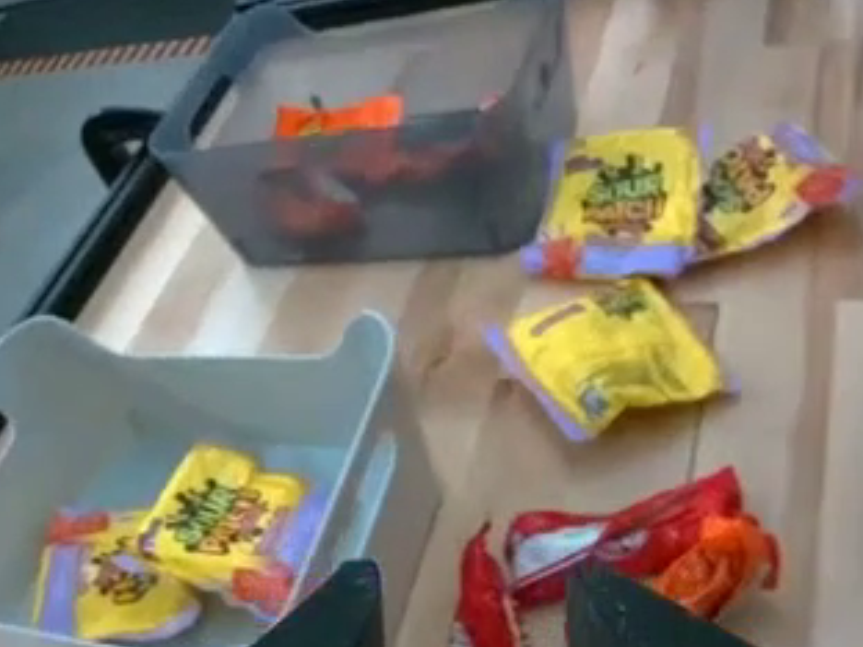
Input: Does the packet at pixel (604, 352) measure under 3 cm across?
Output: no
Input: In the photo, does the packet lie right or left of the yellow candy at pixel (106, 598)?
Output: right
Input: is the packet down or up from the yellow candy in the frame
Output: up
